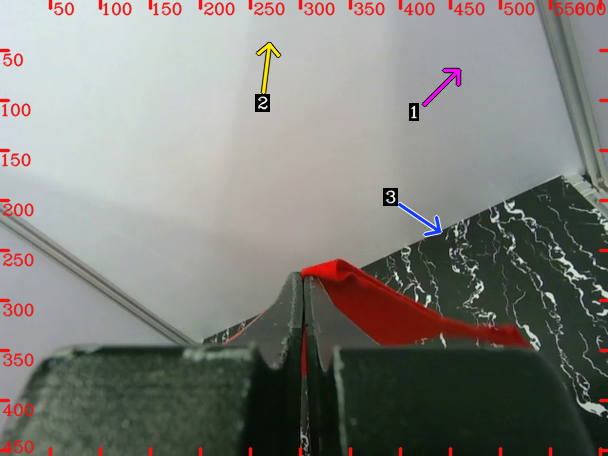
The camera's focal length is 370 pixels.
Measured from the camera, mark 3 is 909 mm away.
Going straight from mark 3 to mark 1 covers 377 mm.
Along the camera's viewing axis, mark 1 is 678 mm out.
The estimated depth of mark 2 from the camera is 658 mm.
